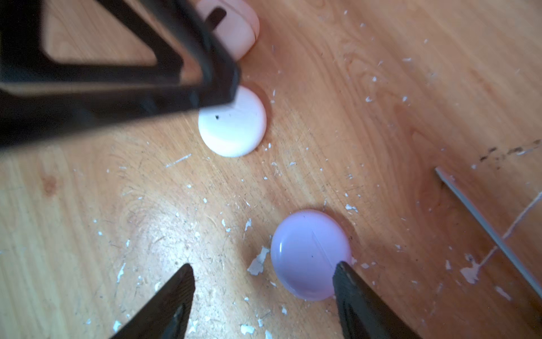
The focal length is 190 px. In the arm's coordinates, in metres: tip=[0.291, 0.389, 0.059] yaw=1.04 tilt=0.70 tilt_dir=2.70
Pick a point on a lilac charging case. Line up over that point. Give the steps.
Lilac charging case: at (309, 244)
Spot straight below the gripper: (266, 254)
Gap right in the image ≈ 0.027 m
Gap up in the image ≈ 0.009 m
Image right, in the arm's axes = (cos(yaw), sin(yaw)) = (cos(1.04), sin(1.04)) = (0.506, 0.862)
Image up, in the arm's axes = (-sin(yaw), cos(yaw)) = (-0.862, 0.506)
Move = gap right × image right + gap up × image up = 0.027 × (0.506, 0.862) + 0.009 × (-0.862, 0.506) = (0.006, 0.028) m
Goal = tip + move = (0.291, 0.389) + (0.006, 0.028) = (0.297, 0.417) m
Distance to move = √(0.006² + 0.028²) = 0.029 m
Lined up to begin with (within 0.02 m)? 0.029 ≥ 0.02, so no
